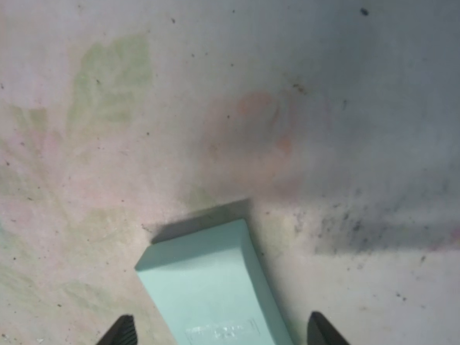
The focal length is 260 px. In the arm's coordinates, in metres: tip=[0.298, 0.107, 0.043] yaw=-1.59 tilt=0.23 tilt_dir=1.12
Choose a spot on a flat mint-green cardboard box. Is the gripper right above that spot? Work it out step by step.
Flat mint-green cardboard box: at (200, 276)
Spot straight below the gripper: (223, 291)
Error right in the image ≈ -0.010 m
Error up in the image ≈ 0.006 m
Image right, in the arm's axes = (cos(yaw), sin(yaw)) = (cos(-1.59), sin(-1.59)) = (-0.019, -1.000)
Image up, in the arm's axes = (-sin(yaw), cos(yaw)) = (1.000, -0.019)
Move = error right × image right + error up × image up = -0.010 × (-0.019, -1.000) + 0.006 × (1.000, -0.019) = (0.006, 0.010) m
Goal = tip + move = (0.298, 0.107) + (0.006, 0.010) = (0.304, 0.117) m
Distance to move = √(0.006² + 0.010²) = 0.012 m
Lined up (within 0.02 m)? 0.012 < 0.02, so yes
